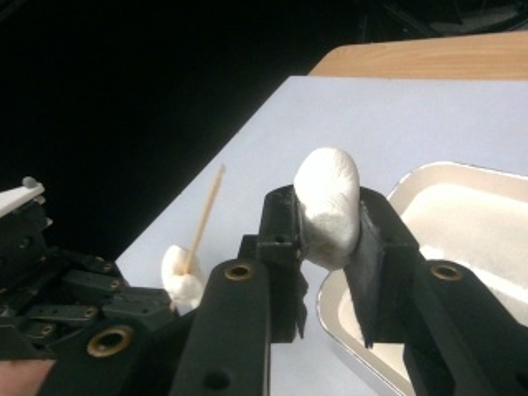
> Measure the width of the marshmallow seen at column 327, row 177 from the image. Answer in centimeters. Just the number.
1.6
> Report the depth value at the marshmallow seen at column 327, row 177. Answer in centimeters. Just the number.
10.1
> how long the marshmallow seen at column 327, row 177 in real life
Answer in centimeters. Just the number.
3.6
